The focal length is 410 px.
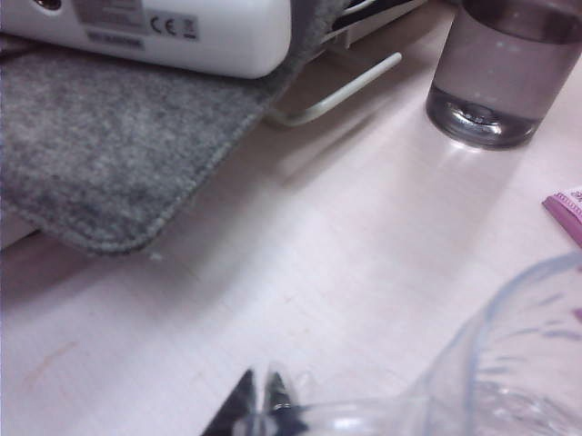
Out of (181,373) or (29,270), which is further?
(29,270)

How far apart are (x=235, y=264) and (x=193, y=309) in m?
0.027

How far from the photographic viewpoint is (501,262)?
196mm

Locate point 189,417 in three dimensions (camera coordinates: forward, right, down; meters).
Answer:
(0.146, -0.038, 0.070)

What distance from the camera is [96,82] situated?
0.152m

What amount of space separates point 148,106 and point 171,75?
2.0 cm

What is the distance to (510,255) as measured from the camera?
7.84 inches

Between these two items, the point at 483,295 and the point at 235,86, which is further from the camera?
the point at 483,295

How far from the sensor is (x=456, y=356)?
165 mm

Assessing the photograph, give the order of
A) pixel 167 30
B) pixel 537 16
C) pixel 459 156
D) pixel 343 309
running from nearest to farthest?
pixel 167 30, pixel 343 309, pixel 537 16, pixel 459 156

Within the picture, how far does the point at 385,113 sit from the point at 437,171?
5.9 centimetres

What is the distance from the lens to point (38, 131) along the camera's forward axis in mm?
133

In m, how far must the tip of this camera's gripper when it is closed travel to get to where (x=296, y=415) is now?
0.062

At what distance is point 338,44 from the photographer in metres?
0.303

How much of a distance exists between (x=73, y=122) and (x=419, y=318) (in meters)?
0.151

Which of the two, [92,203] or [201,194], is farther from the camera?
[201,194]

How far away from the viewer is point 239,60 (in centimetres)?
15.4

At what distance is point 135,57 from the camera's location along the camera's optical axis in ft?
0.516

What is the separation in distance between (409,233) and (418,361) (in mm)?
65

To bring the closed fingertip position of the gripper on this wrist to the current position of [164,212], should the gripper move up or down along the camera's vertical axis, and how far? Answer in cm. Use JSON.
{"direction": "up", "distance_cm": 4.0}

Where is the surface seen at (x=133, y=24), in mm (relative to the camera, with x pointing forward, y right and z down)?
(146, -58, -69)

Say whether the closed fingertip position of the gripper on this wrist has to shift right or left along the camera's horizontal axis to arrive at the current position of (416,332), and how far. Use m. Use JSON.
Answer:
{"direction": "right", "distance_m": 0.058}

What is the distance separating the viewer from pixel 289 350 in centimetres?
16.3

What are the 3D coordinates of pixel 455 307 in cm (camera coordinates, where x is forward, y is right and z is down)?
(17.9, 6.8, 3.8)

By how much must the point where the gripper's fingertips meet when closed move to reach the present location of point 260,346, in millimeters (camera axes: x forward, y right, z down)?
(69, -6, 13)

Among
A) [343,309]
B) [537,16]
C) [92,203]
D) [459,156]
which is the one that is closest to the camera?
[92,203]

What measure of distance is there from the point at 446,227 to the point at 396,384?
8.7cm
